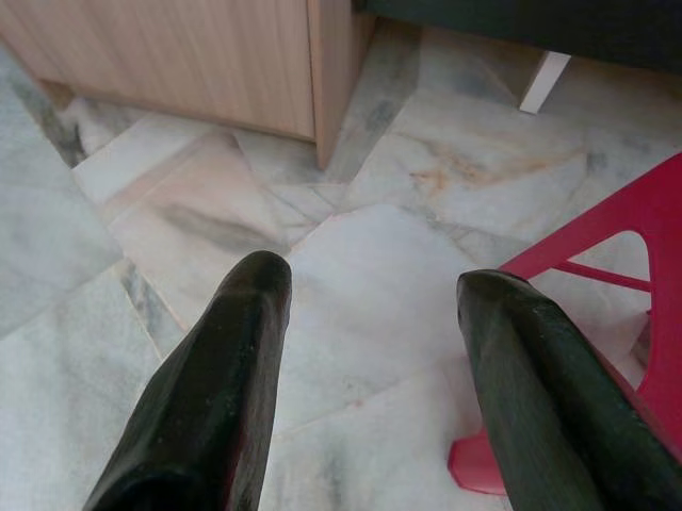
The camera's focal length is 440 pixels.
- What distance separates the marble floor located at (352,289) from the surface at (467,177)?
- About 330 mm.
- Where along the depth axis is the marble floor located at (352,289), counting from the camera?
- Roughly 754 mm from the viewpoint.
- How far is the surface at (176,35) from the surface at (372,244)?
- It comes to 455 mm.
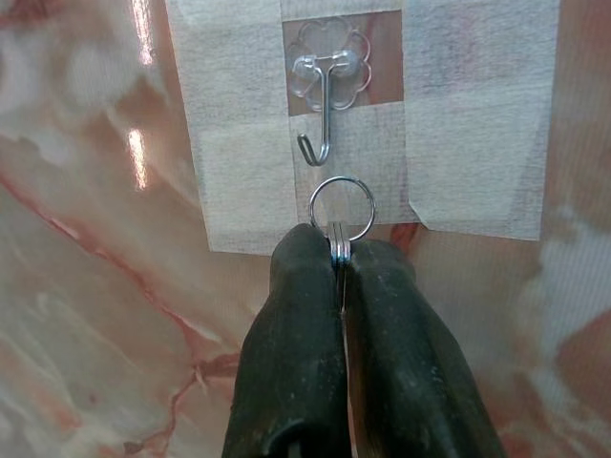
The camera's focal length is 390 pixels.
- What distance separates the surface at (412,185) from the surface at (222,320)?
- About 86 mm.
- Where along the depth axis is the surface at (412,185), counting from the camera?
- Roughly 106 mm from the viewpoint.
- How far is the surface at (307,131) from the surface at (372,55)?
- It comes to 25 mm.
